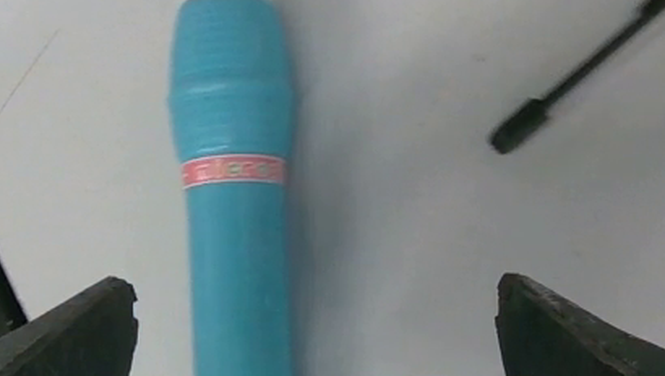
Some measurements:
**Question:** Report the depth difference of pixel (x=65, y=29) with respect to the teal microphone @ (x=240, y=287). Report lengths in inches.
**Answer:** around 3.1 in

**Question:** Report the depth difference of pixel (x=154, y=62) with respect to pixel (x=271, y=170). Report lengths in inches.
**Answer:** around 2.1 in

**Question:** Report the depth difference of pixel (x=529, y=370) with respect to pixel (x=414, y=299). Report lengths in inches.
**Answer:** around -4.8 in

